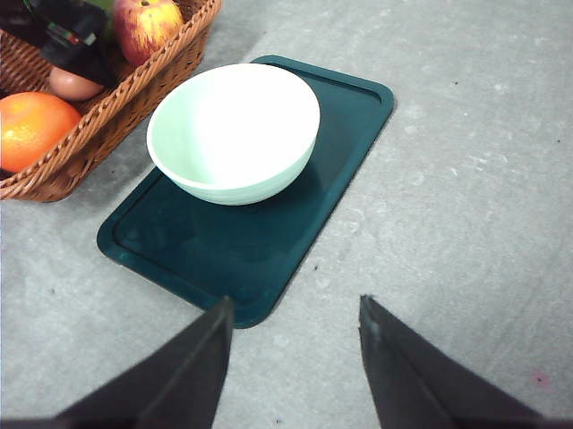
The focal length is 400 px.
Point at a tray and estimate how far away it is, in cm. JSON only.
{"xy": [206, 250], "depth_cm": 32.0}
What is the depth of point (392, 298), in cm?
28.9
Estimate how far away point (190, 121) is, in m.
0.336
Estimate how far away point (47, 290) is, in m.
0.318
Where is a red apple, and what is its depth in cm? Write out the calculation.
Location: (144, 22)
Endpoints: (115, 32), (175, 32)
Size in pixels = 175 - 115 = 60 px
Real size: about 5.8 cm
Depth = focal length * real size / size in pixels = 400 * 5.8 / 60 = 38.7 cm
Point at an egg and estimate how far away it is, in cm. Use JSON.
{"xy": [70, 87], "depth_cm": 39.1}
